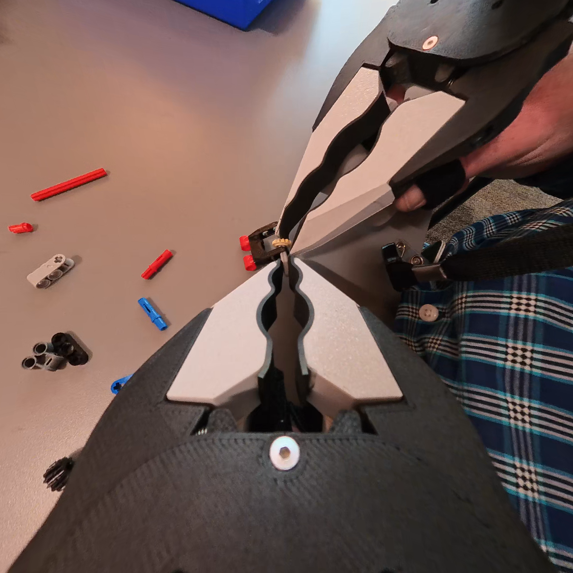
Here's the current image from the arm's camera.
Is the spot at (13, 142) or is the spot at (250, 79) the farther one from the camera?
The spot at (250, 79)
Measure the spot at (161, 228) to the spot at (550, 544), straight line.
23.0 cm
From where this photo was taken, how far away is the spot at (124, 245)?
16.3 cm
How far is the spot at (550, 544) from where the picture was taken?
7.5 cm
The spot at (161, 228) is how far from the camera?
17.0 cm
